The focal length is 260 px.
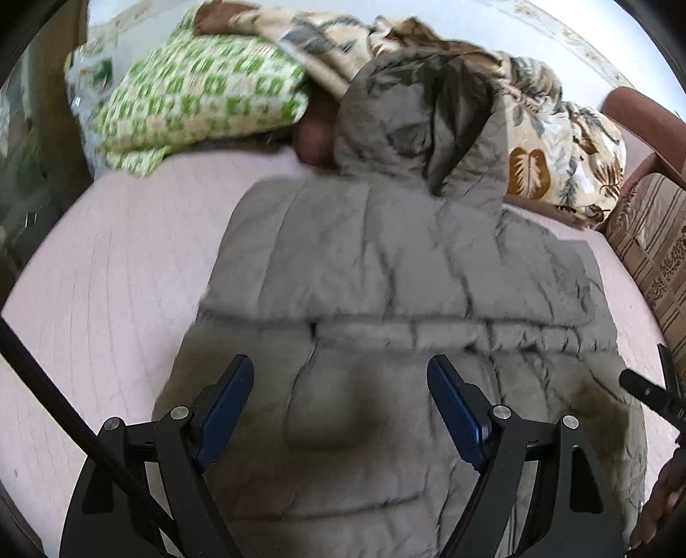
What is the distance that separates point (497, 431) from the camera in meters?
0.063

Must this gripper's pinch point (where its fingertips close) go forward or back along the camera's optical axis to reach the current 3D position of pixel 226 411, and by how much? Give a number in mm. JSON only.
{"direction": "back", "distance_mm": 51}

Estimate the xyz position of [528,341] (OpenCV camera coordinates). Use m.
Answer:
(0.171, 0.049, 0.193)

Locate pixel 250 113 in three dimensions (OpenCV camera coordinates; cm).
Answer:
(-14.8, -28.2, 34.4)

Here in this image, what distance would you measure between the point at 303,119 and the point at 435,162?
264 mm

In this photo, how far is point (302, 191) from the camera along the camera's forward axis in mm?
257

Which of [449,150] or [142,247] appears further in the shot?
[449,150]

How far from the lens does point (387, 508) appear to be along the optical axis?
115 millimetres

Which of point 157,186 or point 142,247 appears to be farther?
point 157,186

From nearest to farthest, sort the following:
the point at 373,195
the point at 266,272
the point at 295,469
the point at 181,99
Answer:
the point at 295,469 < the point at 266,272 < the point at 373,195 < the point at 181,99

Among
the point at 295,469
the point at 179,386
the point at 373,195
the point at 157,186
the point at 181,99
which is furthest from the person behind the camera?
the point at 157,186

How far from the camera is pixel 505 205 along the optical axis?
17.85 inches

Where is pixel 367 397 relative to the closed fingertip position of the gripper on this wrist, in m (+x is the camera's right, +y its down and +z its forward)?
(0.018, 0.038, 0.033)

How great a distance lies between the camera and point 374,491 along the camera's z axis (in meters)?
0.122

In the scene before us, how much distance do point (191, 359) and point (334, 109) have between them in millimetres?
459

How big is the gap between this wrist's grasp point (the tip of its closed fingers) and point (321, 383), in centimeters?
4.9

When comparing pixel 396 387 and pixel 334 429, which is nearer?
pixel 334 429

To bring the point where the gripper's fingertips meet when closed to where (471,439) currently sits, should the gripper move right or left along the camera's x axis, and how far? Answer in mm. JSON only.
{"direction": "right", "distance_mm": 41}

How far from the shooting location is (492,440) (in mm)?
62

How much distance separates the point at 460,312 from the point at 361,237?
9.6 cm

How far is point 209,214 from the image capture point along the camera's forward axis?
332mm

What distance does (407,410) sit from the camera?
161 mm

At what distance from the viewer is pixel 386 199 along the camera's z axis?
249 mm

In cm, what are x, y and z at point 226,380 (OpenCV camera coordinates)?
(-4.3, 3.5, 8.9)

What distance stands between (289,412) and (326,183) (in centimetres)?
22.3

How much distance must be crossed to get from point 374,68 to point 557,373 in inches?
16.63

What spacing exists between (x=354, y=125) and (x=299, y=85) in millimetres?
138
